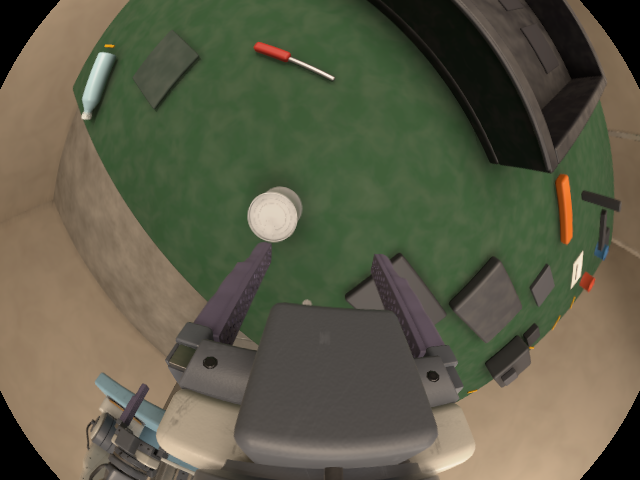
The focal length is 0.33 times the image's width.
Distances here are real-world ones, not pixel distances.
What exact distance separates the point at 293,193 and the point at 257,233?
88 mm

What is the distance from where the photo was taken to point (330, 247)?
0.381 meters

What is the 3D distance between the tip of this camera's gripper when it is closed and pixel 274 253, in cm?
23.6

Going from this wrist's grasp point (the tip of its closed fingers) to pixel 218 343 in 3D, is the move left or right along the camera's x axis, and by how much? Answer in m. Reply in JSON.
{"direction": "left", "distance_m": 0.034}

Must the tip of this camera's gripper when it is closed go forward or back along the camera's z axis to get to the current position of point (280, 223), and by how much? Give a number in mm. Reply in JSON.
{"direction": "forward", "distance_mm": 135}

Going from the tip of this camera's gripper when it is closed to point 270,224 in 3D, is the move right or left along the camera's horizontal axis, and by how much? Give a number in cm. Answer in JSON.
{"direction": "left", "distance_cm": 7.3}

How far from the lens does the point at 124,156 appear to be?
0.315m

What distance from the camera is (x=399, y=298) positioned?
10.9cm

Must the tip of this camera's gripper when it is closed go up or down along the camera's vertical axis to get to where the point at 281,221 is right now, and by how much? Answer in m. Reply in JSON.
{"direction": "up", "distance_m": 0.041}

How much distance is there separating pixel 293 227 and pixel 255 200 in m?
0.068

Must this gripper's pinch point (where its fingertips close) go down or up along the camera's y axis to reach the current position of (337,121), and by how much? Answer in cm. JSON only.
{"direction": "up", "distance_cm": 20.3}

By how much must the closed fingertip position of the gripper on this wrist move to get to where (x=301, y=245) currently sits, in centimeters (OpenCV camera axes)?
(-3.5, -0.4, 21.3)

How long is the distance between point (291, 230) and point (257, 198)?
2.66 inches

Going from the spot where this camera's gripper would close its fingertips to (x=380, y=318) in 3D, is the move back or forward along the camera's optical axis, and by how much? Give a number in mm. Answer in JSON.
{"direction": "back", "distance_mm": 122}

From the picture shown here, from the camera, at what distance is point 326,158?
326mm

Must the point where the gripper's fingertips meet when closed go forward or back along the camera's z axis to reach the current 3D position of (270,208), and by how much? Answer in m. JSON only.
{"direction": "forward", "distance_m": 0.128}

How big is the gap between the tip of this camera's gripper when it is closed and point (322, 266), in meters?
0.230

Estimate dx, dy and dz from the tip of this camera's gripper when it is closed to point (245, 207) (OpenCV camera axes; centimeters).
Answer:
(-13.3, -7.2, 19.0)

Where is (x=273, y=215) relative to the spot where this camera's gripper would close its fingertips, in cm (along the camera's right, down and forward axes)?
(-6.9, -4.9, 13.1)

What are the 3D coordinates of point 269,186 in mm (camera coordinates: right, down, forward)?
(-85, -90, 344)
